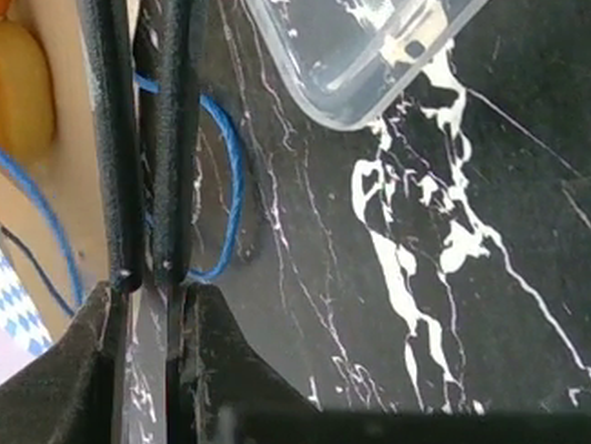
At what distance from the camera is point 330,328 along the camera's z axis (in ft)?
0.891

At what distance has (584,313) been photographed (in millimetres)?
176

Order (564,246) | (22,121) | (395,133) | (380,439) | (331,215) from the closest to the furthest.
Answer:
(380,439) < (564,246) < (395,133) < (331,215) < (22,121)

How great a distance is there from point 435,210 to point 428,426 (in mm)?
176

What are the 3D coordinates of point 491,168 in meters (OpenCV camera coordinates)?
(0.044, -0.012, 0.187)

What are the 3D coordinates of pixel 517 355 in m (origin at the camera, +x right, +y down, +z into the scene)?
(0.052, 0.032, 0.197)

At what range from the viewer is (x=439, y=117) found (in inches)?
7.74

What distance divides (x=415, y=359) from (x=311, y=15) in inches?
4.09

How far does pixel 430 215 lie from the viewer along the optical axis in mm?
211

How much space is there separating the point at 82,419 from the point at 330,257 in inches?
7.21

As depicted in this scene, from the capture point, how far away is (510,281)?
0.192 meters

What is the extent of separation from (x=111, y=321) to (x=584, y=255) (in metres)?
0.103

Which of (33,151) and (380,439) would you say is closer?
(380,439)

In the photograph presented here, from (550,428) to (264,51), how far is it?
233mm

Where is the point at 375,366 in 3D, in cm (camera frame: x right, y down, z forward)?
(2.4, 4.5, 25.4)

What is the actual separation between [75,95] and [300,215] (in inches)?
9.19

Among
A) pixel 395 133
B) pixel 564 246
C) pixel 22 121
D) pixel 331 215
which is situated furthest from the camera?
pixel 22 121

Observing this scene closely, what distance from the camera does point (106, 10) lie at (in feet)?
0.356

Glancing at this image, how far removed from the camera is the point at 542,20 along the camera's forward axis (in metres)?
0.163

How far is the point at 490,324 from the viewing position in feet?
0.665

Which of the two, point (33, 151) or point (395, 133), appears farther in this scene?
point (33, 151)

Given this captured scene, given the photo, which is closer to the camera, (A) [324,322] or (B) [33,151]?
(A) [324,322]

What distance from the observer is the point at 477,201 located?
0.635ft
